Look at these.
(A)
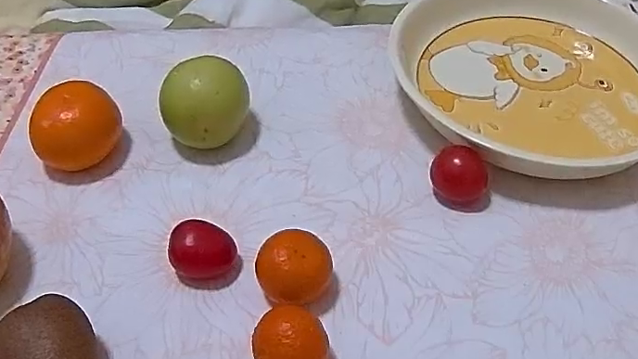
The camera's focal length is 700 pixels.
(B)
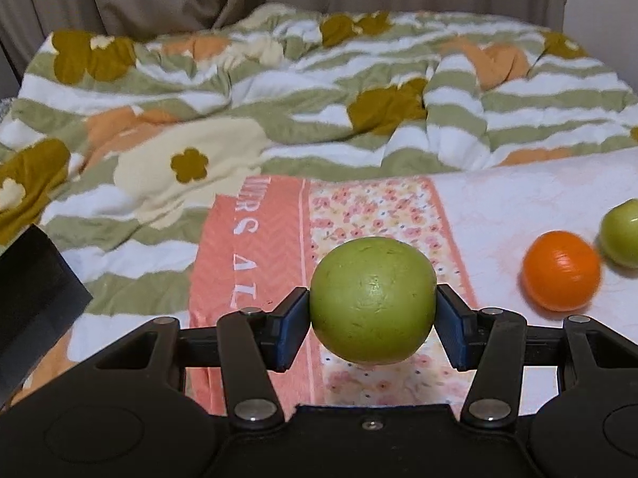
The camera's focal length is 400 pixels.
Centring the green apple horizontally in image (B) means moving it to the left.
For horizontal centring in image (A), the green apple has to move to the right.
